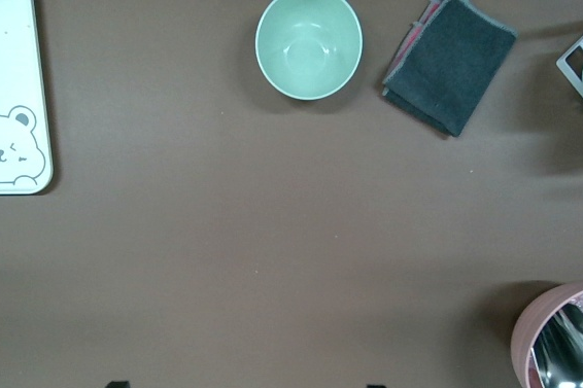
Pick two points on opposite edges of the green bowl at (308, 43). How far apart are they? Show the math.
True size ≈ 12.0 cm
Opposite edges: (255, 49), (362, 49)
Size in the image = 362 - 255 = 107 px
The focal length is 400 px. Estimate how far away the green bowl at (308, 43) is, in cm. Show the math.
Depth = focal length · true size / size in the image = 400 · 12.0 / 107 = 44.9 cm
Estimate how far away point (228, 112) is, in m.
0.505
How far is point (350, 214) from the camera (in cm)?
52.8
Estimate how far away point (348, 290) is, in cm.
54.8
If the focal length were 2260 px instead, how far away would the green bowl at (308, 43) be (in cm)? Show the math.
Depth = focal length · true size / size in the image = 2260 · 12.0 / 107 = 253.5 cm
